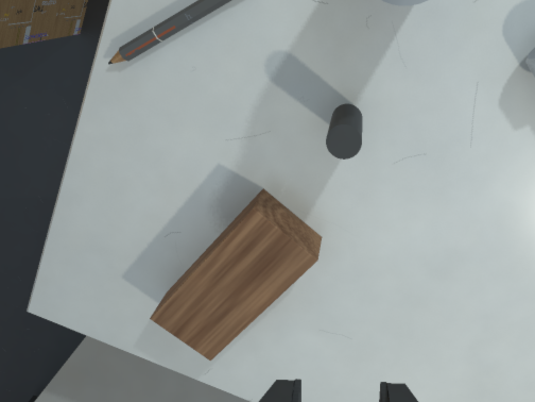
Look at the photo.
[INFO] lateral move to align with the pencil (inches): 3.8 to the left
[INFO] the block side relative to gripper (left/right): left
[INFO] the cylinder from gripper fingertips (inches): 6.9
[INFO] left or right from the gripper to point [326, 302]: left
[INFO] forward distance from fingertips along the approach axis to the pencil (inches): 8.5
